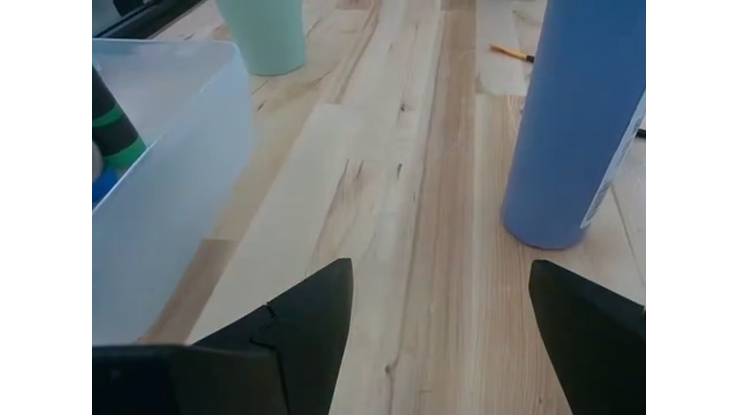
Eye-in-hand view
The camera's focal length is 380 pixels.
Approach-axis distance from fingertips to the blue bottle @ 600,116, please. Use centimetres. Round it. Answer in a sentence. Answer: Along the gripper's pointing direction, the blue bottle @ 600,116 lies ahead of the fingertips by 4 centimetres.
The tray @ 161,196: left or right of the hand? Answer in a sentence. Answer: Relative to my fingers, the tray @ 161,196 is on my left.
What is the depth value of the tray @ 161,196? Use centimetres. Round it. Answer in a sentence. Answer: In this image, the depth of the tray @ 161,196 is roughly 17 centimetres.
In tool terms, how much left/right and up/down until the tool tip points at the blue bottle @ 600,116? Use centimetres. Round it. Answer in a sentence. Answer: Depth aside, aligning with the blue bottle @ 600,116 needs a move of 6 centimetres to the right and 4 centimetres up.
